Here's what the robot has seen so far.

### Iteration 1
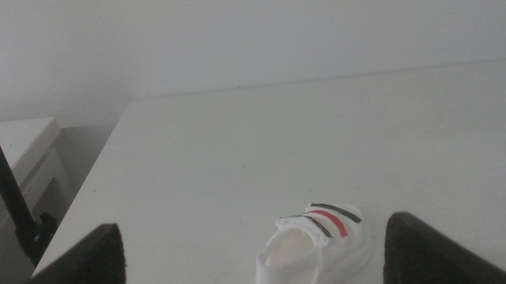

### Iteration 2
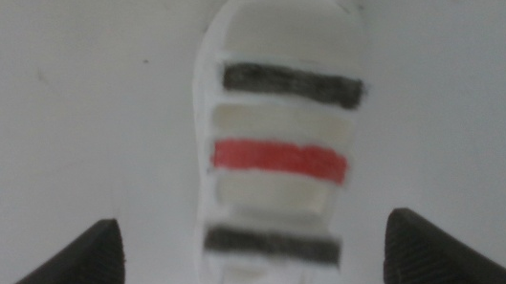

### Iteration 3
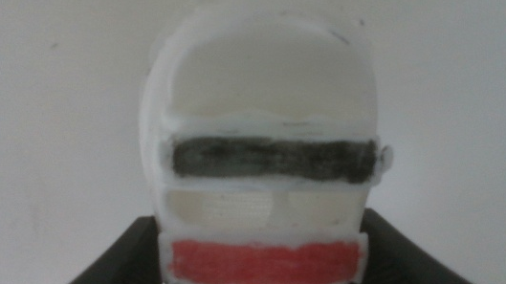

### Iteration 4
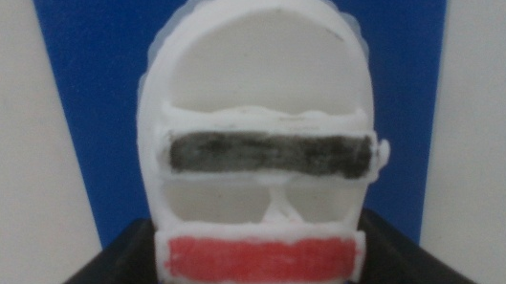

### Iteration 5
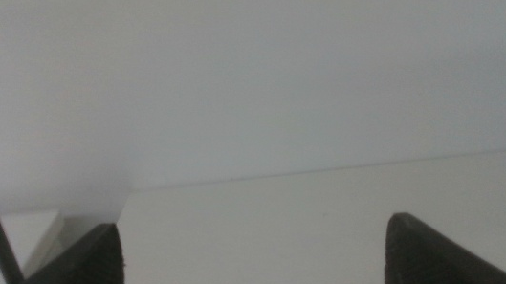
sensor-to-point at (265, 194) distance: 26.2 inches
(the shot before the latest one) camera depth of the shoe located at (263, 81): 3.5 inches
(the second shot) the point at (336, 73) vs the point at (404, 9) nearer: the point at (336, 73)
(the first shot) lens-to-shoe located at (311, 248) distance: 11.5 inches
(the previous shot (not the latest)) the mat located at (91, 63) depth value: 4.7 inches
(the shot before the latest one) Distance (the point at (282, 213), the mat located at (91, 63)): 2.7 inches
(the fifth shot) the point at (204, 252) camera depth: 22.0 inches
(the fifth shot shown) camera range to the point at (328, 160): 27.4 inches
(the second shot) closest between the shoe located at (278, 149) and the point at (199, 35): the shoe located at (278, 149)
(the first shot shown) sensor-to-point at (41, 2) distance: 23.7 inches
